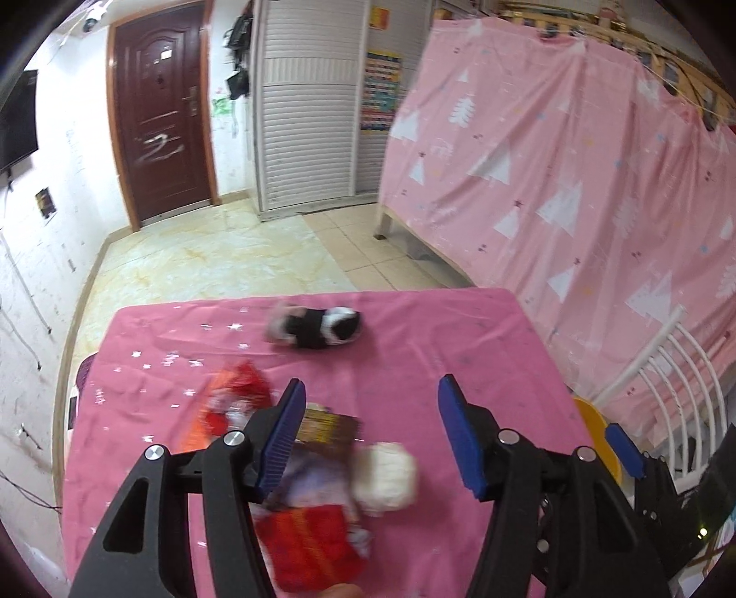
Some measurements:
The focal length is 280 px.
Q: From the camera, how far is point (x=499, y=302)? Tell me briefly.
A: The estimated depth of point (x=499, y=302) from the camera is 37.1 cm.
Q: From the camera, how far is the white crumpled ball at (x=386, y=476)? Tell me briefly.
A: The estimated depth of the white crumpled ball at (x=386, y=476) from the camera is 16.8 cm.
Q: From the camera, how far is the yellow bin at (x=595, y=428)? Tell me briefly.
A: The estimated depth of the yellow bin at (x=595, y=428) from the camera is 36.4 cm.
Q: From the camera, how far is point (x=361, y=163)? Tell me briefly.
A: The estimated depth of point (x=361, y=163) from the camera is 206.5 cm.
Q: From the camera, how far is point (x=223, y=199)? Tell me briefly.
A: The estimated depth of point (x=223, y=199) from the camera is 219.6 cm.
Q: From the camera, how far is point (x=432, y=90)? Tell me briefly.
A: The estimated depth of point (x=432, y=90) from the camera is 112.4 cm.
